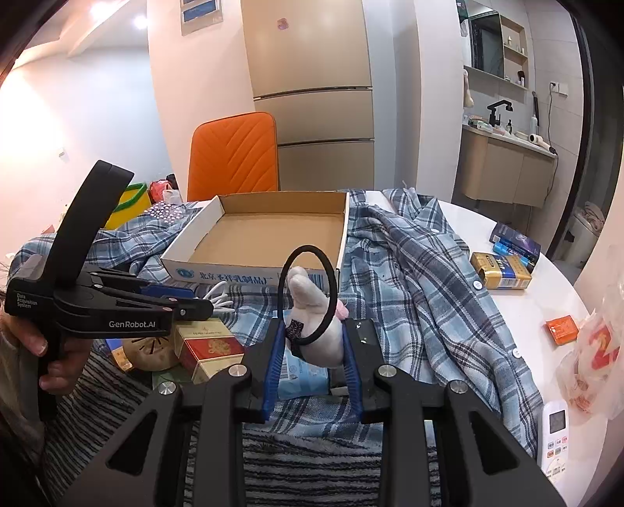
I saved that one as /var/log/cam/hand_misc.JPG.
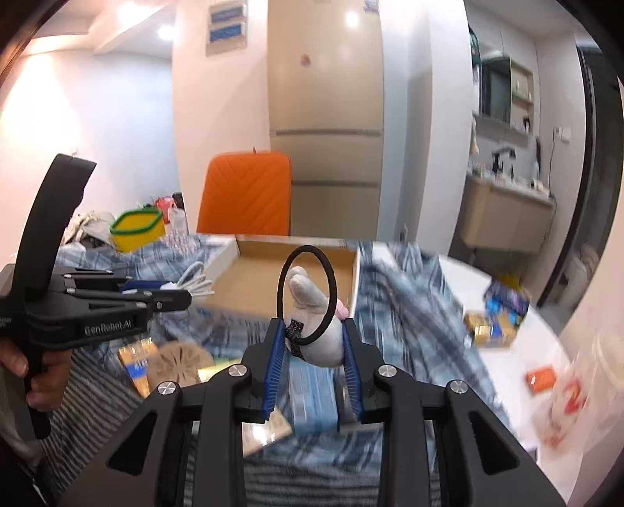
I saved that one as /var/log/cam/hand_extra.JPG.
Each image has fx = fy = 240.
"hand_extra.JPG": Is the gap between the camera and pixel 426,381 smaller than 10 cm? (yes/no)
no
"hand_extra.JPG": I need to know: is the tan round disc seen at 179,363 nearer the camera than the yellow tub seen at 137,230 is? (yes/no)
yes
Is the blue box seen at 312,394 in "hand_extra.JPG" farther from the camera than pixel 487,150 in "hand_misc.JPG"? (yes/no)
no
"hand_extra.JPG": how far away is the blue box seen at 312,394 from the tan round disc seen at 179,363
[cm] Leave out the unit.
14.5
